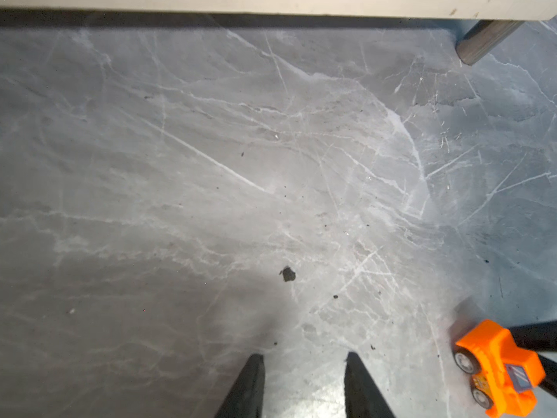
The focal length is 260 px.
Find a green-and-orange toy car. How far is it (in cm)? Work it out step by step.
Position in the image: (506, 370)
Edges: (472, 393), (528, 350)
Apparent size = √((528 - 472)² + (393 - 350)²) = 71 px
Real size ≈ 4.0 cm
Depth = focal length · real size / apparent size = 260 · 4.0 / 71 = 14.6 cm
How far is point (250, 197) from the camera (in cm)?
13.4
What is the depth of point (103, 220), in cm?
10.9
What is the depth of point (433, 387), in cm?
15.0
